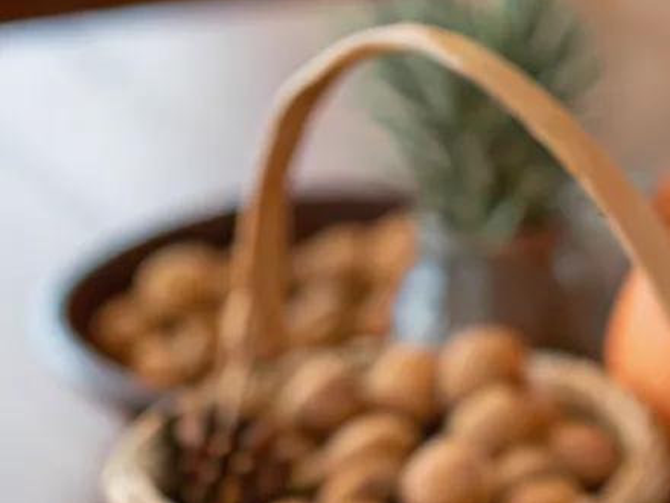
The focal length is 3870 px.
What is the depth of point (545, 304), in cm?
129.9
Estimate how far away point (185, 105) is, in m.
1.73
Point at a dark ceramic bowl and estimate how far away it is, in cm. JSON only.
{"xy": [130, 258], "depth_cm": 138.4}
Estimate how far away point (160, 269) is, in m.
1.36
